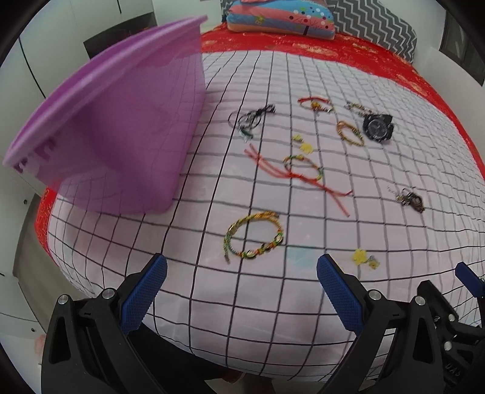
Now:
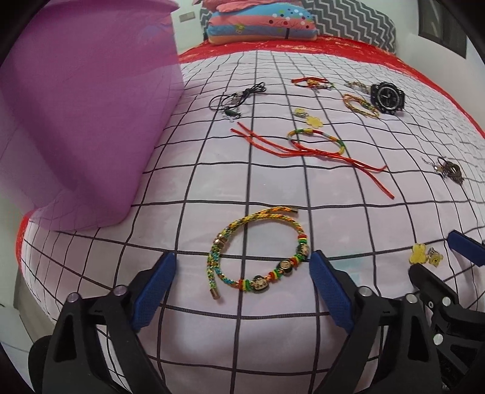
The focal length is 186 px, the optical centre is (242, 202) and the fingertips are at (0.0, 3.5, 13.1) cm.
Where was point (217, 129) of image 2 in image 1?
[234, 147]
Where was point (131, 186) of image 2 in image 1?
[172, 185]
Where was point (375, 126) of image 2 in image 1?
[356, 154]
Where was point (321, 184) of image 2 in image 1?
[298, 200]
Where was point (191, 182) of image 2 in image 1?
[216, 189]
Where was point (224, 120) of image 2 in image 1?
[240, 139]
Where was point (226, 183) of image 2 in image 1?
[238, 192]
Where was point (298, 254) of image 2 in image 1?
[276, 241]
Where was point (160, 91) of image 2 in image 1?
[187, 96]
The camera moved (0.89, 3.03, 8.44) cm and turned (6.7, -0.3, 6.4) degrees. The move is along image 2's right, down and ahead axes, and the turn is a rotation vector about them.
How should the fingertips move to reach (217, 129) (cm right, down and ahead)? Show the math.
Match in image 1: (234, 147)
Lens distortion: small
Without the rotation = (234, 147) rotated by (-6.7, 0.3, -6.4) degrees = (230, 171)
Shift in y = 171 - 129 = 42 px
Pixels from centre = 171 - 202 = -31 px
Depth = (focal length * move down - pixels from centre * move ahead) / shift = (186 * 3.03 - (-31) * 8.44) / 42 = (563.58 - (-261.64)) / 42 = 825.22 / 42 = 19.6 cm
Right of the camera ~ -2.9 cm
Down from the camera ~ -8.2 cm
From the fingertips = (right, down, depth) - fingertips = (-2.9, -8.2, 19.6) - (0.0, 3.5, 13.1) = (-2.9, -11.7, 6.5) cm
Between the fingers? no
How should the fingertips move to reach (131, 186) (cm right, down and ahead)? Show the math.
Match in image 1: (172, 185)
Lens distortion: too large to triangulate
Estimated depth ~ 14.3 cm
Right of the camera ~ -9.9 cm
Down from the camera ~ -1.4 cm
From the fingertips = (right, down, depth) - fingertips = (-9.9, -1.4, 14.3) - (0.0, 3.5, 13.1) = (-9.9, -4.9, 1.2) cm
Between the fingers? no
